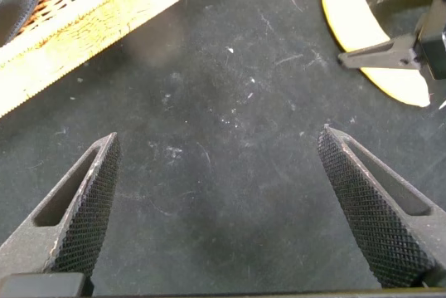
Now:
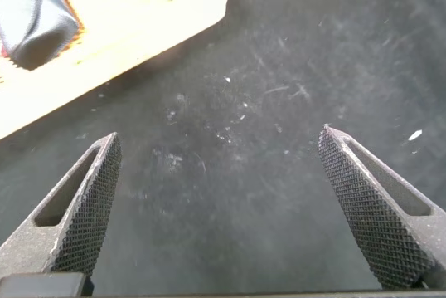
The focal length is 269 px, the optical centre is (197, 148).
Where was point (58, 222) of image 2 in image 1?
on the gripper
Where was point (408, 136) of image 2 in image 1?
[438, 104]
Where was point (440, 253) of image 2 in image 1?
on the gripper
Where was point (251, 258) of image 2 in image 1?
[266, 255]
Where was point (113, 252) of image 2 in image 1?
[113, 262]
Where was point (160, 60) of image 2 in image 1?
[148, 30]
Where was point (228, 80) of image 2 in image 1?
[231, 50]
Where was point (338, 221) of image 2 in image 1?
hidden
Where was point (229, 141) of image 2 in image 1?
[235, 125]
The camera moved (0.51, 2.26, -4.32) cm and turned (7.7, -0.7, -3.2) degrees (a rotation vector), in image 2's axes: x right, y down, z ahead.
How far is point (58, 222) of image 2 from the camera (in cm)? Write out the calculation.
Match in image 1: it moves with the camera, so can't triangulate
Estimated depth ≈ 8.2 cm
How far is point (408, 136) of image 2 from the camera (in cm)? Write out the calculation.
Match in image 1: (438, 104)
Lens distortion: small
Without the rotation = (438, 104) rotated by (-7.7, 0.7, 3.2) degrees = (443, 154)
Parallax in x = 443 - 408 = 35 px
Pixels from centre = 443 - 197 = 246 px
Depth = (focal length · move right - pixels from centre · move ahead) / parallax = (269 · 0.51 - 246 · (-4.32)) / 35 = (137.19 - (-1062.72)) / 35 = 1199.91 / 35 = 34.3 cm
